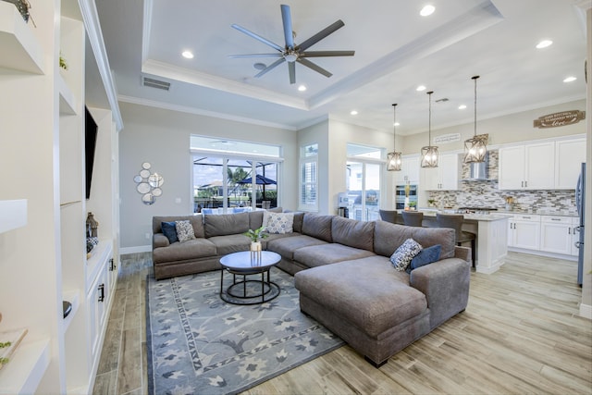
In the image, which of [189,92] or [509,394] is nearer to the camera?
[509,394]

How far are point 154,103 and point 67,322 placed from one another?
17.2 ft

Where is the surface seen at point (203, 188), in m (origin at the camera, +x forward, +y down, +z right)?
(6.13, -0.23, -2.32)

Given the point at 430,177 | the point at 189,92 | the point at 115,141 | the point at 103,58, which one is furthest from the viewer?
the point at 430,177

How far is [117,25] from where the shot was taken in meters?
2.86

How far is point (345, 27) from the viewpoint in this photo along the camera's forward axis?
10.7 ft

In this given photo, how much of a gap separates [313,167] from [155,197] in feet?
13.2

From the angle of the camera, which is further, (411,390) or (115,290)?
(115,290)

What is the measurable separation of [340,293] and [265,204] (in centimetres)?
518

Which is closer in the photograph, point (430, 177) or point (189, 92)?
point (189, 92)

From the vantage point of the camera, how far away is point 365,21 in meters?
3.15

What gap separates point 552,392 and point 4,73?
11.4 ft

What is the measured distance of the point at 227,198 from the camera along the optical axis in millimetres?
6473

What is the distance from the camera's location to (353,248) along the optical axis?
375 cm

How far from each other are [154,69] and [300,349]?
4646 millimetres

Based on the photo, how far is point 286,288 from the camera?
3.45 meters

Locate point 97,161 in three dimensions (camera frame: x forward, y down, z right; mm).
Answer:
(3072, -451, -2480)

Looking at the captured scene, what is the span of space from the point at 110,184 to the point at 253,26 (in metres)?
2.81

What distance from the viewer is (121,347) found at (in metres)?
2.18

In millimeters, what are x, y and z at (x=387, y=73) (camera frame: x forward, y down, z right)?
(4113, -2074, 1525)

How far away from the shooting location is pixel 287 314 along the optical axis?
271cm

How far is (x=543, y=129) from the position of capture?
5426 millimetres

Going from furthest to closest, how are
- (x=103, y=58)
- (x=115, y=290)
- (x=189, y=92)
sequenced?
(x=189, y=92) → (x=115, y=290) → (x=103, y=58)
